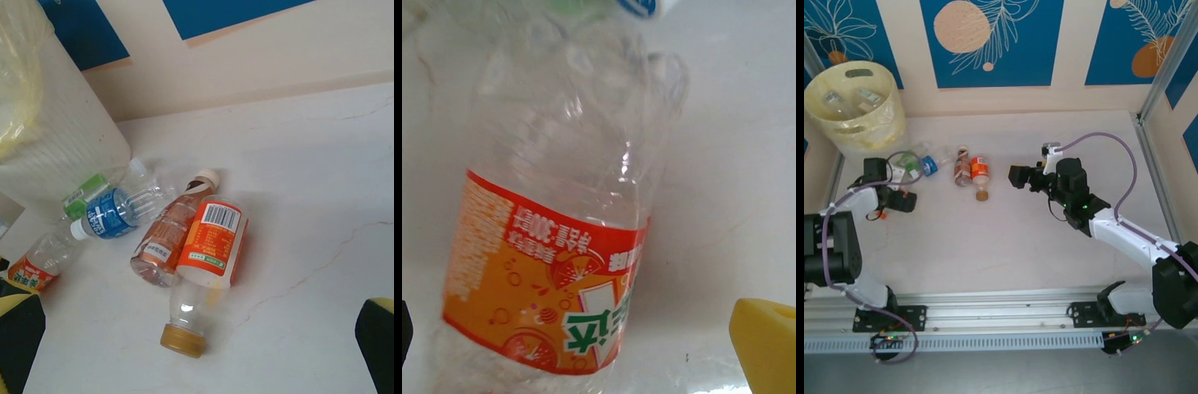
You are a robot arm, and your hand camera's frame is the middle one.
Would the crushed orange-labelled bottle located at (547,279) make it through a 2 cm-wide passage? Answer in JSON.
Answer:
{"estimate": false}
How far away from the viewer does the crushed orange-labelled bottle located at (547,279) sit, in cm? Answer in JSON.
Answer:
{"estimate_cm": 7.6}
